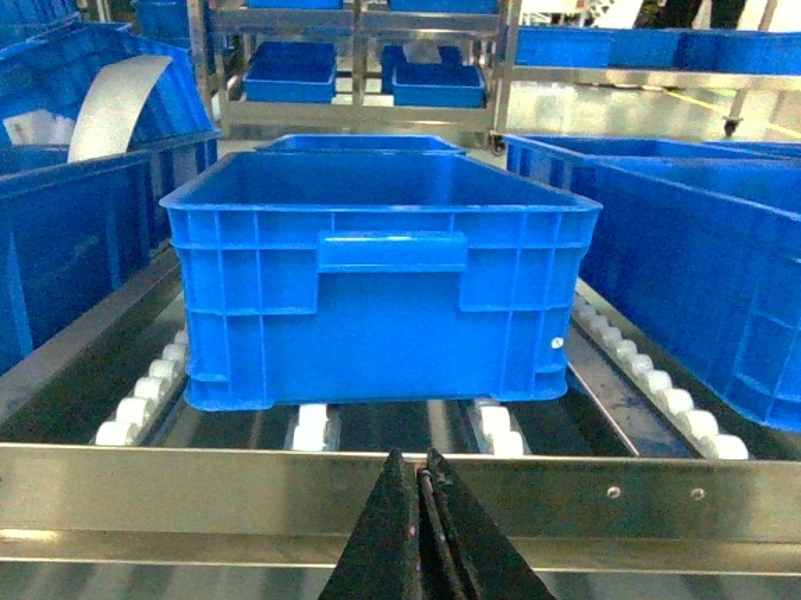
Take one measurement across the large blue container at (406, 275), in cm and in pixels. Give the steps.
True span ≈ 28.7 cm
Edge pixels: (184, 283), (577, 269)
Span in the image = √((577 - 184)² + (283 - 269)²) = 393 px
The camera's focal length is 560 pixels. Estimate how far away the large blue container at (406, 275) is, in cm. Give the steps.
Distance from the camera = focal length × true span / span in the image = 560 × 28.7 / 393 = 40.9 cm
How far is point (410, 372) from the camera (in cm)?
44.0
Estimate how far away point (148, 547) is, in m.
0.388
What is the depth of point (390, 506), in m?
0.083
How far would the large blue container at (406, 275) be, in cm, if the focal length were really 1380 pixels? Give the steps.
Distance from the camera = focal length × true span / span in the image = 1380 × 28.7 / 393 = 100.8 cm
